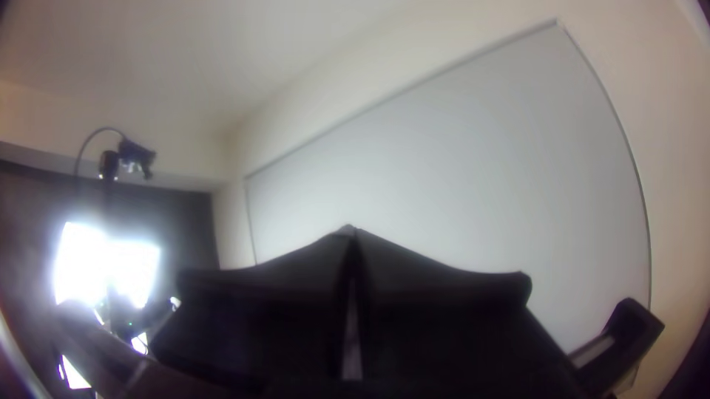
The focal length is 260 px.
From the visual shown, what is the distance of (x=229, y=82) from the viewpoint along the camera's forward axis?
1.124 metres

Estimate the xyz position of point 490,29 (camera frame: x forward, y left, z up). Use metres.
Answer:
(0.726, -0.492, 0.512)

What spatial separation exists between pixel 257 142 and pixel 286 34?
68.3cm

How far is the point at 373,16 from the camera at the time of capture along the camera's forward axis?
940mm

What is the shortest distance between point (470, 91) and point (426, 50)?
242 mm

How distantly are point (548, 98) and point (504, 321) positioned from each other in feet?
2.876

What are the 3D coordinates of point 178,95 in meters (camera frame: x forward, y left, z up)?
(1.075, 0.946, 0.395)

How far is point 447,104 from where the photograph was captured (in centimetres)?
82.2

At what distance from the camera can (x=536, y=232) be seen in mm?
633

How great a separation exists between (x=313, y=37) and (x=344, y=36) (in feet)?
0.453

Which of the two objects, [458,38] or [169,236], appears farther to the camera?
[169,236]

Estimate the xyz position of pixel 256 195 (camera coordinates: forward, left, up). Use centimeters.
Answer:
(138.9, 57.5, -15.0)

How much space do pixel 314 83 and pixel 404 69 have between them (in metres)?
0.462

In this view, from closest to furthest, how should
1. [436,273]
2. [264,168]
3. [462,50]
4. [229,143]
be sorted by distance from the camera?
[436,273], [462,50], [264,168], [229,143]

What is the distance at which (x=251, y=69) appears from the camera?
1.087 m

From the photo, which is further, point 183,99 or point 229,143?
point 229,143

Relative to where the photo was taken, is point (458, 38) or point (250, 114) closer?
point (458, 38)

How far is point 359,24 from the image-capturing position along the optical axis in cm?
96.7

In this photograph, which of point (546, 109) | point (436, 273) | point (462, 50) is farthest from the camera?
point (462, 50)

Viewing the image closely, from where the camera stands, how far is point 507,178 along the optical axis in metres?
0.700

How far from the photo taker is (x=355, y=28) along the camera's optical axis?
3.240 feet

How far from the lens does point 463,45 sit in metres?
0.788

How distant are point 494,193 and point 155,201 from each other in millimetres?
1984
